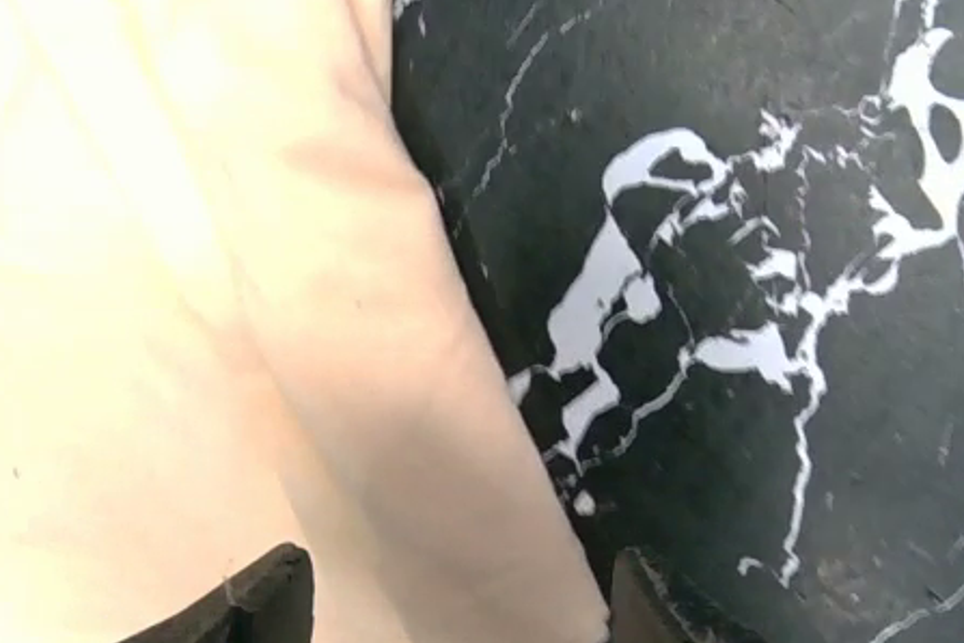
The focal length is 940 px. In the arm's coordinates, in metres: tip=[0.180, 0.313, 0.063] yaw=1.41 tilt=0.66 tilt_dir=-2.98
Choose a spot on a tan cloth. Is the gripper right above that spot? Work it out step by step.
Tan cloth: at (227, 382)
Where the gripper would land: (502, 507)
Error right in the image ≈ -0.060 m
Error up in the image ≈ 0.022 m
Image right, in the arm's axes = (cos(yaw), sin(yaw)) = (cos(1.41), sin(1.41)) = (0.160, 0.987)
Image up, in the arm's axes = (-sin(yaw), cos(yaw)) = (-0.987, 0.160)
Move = error right × image right + error up × image up = -0.060 × (0.160, 0.987) + 0.022 × (-0.987, 0.160) = (-0.031, -0.056) m
New position = tip + move = (0.180, 0.313) + (-0.031, -0.056) = (0.149, 0.257) m
Length of the move = √((-0.031)² + (-0.056)²) = 0.064 m
Lined up (within 0.02 m)? 0.064 ≥ 0.02, so no
